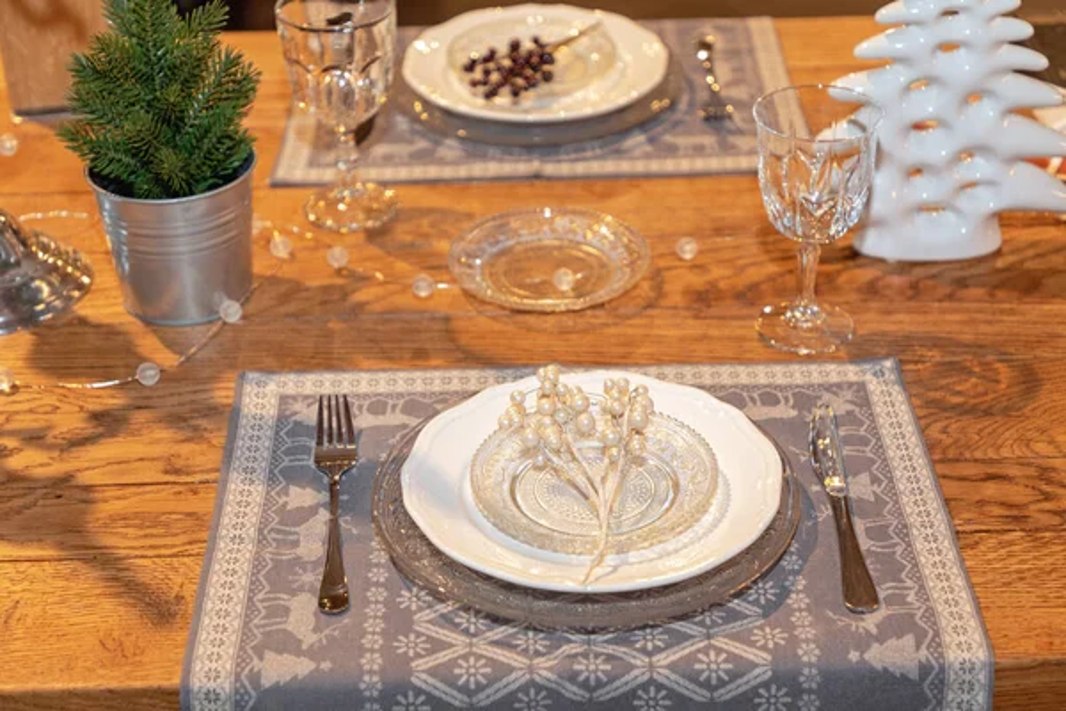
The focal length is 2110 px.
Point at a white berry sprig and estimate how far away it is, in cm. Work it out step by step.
Pixel: (581, 432)
Endpoints: (549, 365), (606, 553)
Size in pixels = sqrt((606 - 549)^2 + (553 - 365)^2) = 196 px
Real size ≈ 13.3 cm
Distance = focal length * real size / size in pixels = 2110 * 13.3 / 196 = 143.2 cm
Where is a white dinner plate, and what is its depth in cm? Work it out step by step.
Pixel: (619, 571)
Endpoints: (405, 496), (779, 493)
Size in pixels = sqrt((779 - 405)^2 + (496 - 493)^2) = 374 px
Real size ≈ 25.1 cm
Distance = focal length * real size / size in pixels = 2110 * 25.1 / 374 = 141.6 cm
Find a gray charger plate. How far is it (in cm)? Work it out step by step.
Pixel: (567, 605)
Endpoints: (382, 544), (770, 569)
Size in pixels = sqrt((770 - 382)^2 + (569 - 544)^2) = 389 px
Real size ≈ 25.2 cm
Distance = focal length * real size / size in pixels = 2110 * 25.2 / 389 = 136.7 cm
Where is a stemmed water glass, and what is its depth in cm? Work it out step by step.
Pixel: (812, 196)
Endpoints: (802, 352), (819, 86)
Size in pixels = sqrt((819 - 802)^2 + (352 - 86)^2) = 267 px
Real size ≈ 20.5 cm
Distance = focal length * real size / size in pixels = 2110 * 20.5 / 267 = 162.0 cm
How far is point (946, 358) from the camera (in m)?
1.626
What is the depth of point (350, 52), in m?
1.784
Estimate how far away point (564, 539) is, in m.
1.381
